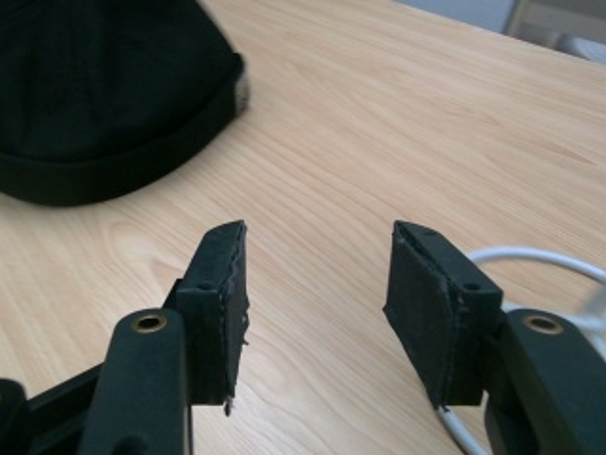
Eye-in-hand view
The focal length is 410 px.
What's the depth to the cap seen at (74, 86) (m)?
0.244 m
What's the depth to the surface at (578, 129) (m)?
0.338 m
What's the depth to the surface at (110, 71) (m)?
0.250 m
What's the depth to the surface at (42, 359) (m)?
0.181 m
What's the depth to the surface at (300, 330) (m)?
0.199 m
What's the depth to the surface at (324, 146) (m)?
0.307 m
